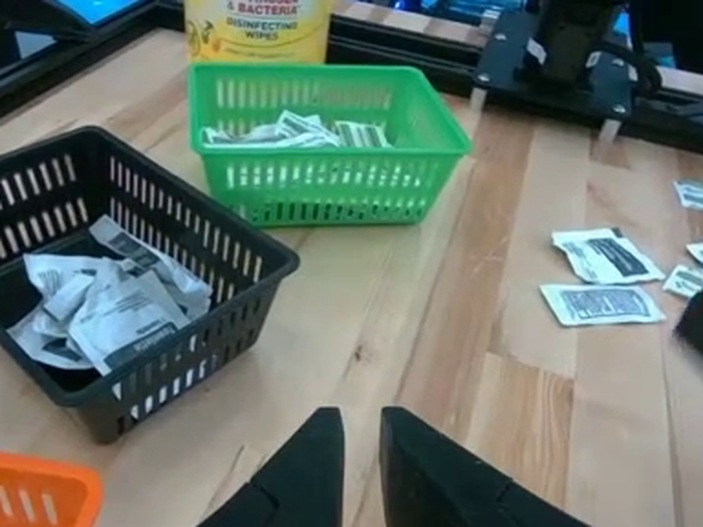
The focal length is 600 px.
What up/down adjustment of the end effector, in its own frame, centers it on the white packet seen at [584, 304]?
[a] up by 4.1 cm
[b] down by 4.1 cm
[b]
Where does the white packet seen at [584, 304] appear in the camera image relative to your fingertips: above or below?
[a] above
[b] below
[a]
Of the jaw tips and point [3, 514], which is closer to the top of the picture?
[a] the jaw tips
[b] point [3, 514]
[a]
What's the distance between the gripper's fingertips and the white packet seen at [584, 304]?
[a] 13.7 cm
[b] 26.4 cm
[b]
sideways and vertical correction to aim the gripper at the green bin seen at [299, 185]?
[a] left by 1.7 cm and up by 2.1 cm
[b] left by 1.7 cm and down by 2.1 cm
[a]
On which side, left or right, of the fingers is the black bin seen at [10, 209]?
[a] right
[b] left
[b]
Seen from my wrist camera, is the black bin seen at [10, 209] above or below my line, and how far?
up by 1.3 cm
